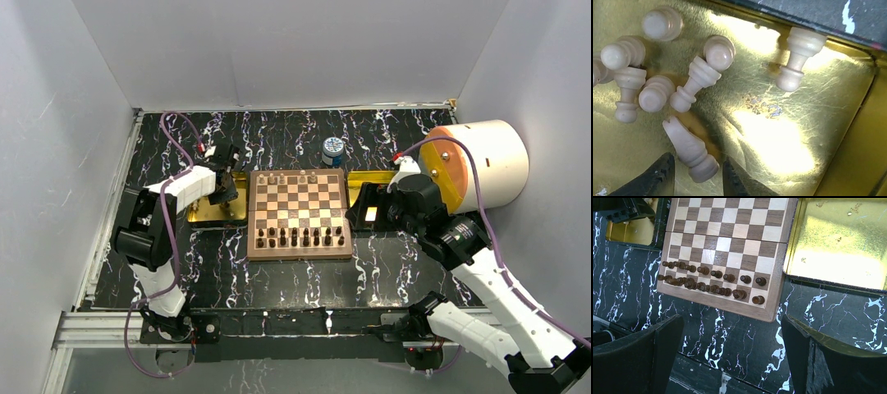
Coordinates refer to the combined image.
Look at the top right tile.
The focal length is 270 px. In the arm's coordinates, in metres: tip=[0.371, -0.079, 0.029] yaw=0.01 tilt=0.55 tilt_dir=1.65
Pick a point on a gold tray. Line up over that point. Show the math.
Gold tray: pixel (829, 133)
Where the gripper would land: (697, 161)
Gap right in the picture ≈ 0.072 m
Gap up in the picture ≈ 0.015 m
Picture right, in the arm's axes = (cos(yaw), sin(yaw)) = (cos(0.01), sin(0.01)) = (1.000, 0.010)
Picture up, in the arm's axes = (-sin(yaw), cos(yaw)) = (-0.010, 1.000)
Move = gap right · picture right + gap up · picture up = 0.072 · (1.000, 0.010) + 0.015 · (-0.010, 1.000) = (0.072, 0.016) m
Target = tip + move = (0.371, -0.079) + (0.072, 0.016) = (0.443, -0.063) m
Distance to move = √(0.072² + 0.016²) = 0.074 m
Lined up to begin with (within 0.02 m)? 0.074 ≥ 0.02, so no
